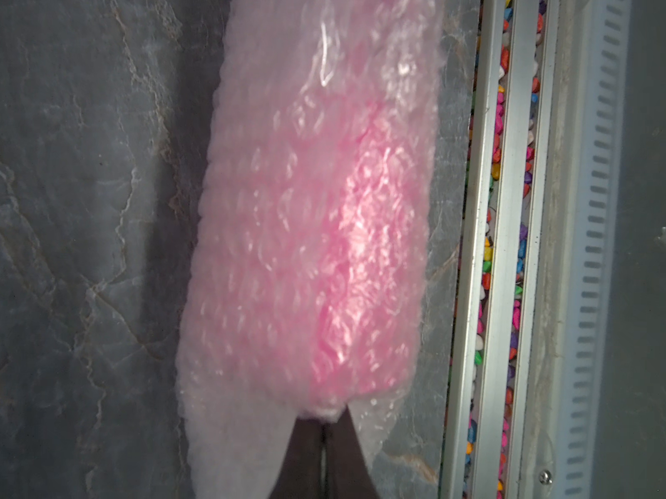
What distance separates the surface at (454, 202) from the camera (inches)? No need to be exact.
About 7 inches from the camera.
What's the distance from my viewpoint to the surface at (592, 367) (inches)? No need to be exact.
About 9 inches from the camera.
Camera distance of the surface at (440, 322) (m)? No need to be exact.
I'd estimate 0.19 metres.
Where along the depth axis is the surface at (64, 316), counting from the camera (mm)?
Looks like 125 millimetres.
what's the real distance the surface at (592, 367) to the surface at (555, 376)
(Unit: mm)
Estimated: 38 millimetres.
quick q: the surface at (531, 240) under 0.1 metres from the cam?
no
